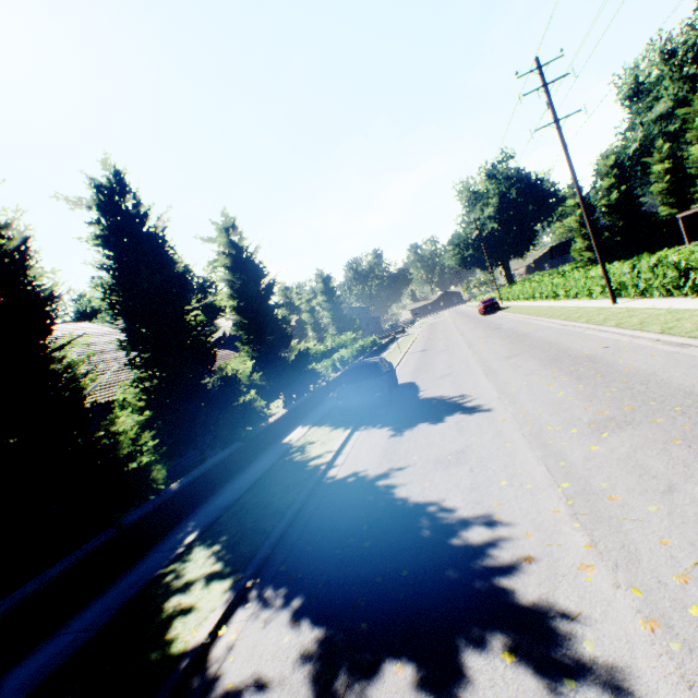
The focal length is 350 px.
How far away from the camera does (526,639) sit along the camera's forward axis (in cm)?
290

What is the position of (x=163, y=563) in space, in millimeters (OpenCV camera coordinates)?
(-3376, 3891, 6336)

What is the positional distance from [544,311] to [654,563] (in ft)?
74.3

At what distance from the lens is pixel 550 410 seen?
729 cm

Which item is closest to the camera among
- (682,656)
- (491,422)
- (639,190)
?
(682,656)

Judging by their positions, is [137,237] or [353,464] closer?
[353,464]

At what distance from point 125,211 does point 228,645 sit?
11.4 meters

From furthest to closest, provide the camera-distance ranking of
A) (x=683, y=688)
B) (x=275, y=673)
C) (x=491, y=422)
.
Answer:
(x=491, y=422) > (x=275, y=673) > (x=683, y=688)

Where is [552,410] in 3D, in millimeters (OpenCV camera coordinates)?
(4228, 1281, 7254)

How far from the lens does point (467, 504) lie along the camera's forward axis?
199 inches

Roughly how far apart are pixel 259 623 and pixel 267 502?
3319 mm

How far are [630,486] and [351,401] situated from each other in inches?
332

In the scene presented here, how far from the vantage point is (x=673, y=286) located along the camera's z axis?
13.2 metres

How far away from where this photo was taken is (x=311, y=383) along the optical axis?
60.8 ft

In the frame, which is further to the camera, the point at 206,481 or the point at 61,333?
the point at 61,333

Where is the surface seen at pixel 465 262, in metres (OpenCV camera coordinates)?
(22.71, -16.96, 68.25)

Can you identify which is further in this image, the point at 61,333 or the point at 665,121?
the point at 665,121

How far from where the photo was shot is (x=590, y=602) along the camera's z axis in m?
3.02

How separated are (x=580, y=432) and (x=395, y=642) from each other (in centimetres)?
462

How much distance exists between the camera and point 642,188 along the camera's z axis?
54844mm

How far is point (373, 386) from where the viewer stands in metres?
12.2

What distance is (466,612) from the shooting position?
11.0 ft

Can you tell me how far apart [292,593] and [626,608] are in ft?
11.7
